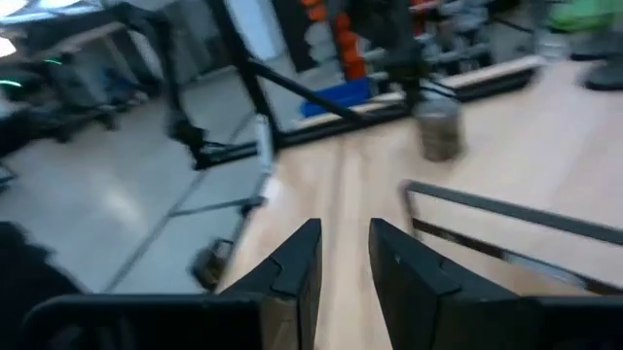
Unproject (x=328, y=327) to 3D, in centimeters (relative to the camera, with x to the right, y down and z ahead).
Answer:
(1.9, 17.7, 37.0)

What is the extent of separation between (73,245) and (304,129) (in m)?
3.082

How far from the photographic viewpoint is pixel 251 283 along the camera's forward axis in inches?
2.43

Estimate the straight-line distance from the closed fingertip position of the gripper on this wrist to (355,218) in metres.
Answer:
0.416

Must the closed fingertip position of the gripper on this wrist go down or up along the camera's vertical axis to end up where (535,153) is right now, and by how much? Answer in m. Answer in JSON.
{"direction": "up", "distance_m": 0.040}

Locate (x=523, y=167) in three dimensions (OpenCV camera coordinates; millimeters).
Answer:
(181, -8, 268)

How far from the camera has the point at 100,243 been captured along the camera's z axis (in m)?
2.746

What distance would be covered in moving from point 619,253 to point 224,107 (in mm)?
5266

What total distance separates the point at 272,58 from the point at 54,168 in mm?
4272

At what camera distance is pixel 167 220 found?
8.874ft

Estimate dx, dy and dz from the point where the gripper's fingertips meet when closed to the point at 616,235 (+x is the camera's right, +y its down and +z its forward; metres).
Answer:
(0.141, 0.010, 0.045)

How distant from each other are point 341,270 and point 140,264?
228.6 centimetres

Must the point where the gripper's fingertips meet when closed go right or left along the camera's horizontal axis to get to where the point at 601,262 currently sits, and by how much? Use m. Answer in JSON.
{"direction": "right", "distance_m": 0.157}

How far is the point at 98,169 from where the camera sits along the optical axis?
4744 mm

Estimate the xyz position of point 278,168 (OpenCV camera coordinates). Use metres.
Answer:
(-0.083, -0.022, 0.772)

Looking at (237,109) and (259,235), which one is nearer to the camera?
(259,235)

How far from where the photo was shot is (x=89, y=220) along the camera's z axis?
327.6cm

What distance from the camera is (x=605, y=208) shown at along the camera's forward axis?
0.208m

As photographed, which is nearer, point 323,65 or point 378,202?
point 378,202

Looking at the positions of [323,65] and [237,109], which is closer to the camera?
[323,65]

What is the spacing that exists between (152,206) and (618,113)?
332.8 cm

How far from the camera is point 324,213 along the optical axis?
557 mm

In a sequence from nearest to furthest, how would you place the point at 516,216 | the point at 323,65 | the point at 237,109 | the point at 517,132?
the point at 516,216 < the point at 517,132 < the point at 323,65 < the point at 237,109

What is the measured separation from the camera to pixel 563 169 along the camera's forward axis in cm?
25.1

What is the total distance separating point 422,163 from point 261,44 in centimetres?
541.2

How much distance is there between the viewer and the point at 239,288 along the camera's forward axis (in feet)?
0.198

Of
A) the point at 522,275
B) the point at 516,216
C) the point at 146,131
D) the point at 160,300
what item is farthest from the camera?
the point at 146,131
